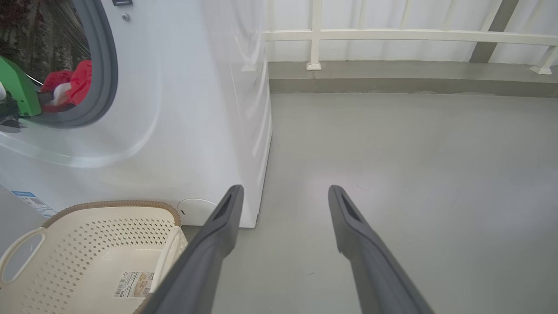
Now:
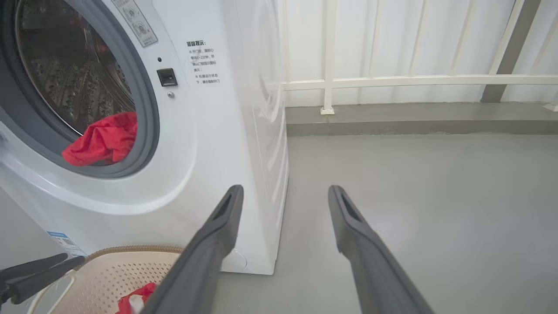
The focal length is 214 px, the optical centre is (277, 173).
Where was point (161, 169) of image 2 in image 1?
[126, 114]
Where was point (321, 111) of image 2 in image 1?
[308, 66]
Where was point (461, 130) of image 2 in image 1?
[448, 90]
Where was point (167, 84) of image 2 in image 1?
[120, 3]
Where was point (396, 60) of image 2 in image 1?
[388, 10]
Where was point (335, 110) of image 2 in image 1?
[321, 65]
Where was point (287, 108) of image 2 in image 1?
[270, 62]
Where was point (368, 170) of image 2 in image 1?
[352, 128]
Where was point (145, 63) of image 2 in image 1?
out of view
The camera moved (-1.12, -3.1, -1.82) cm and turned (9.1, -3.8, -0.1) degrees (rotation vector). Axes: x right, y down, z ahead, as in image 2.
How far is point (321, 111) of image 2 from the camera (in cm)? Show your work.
Match in image 1: (308, 66)
Lens distortion: small
Without the rotation = (308, 66) rotated by (-9.1, 3.8, 0.1) degrees = (320, 105)
Disparity in y = 105 - 111 = -6 px, too small to triangulate
Depth ~ 119.1 cm
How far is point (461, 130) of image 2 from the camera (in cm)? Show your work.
Match in image 1: (448, 90)
Lens distortion: too large to triangulate
Depth ~ 100.2 cm
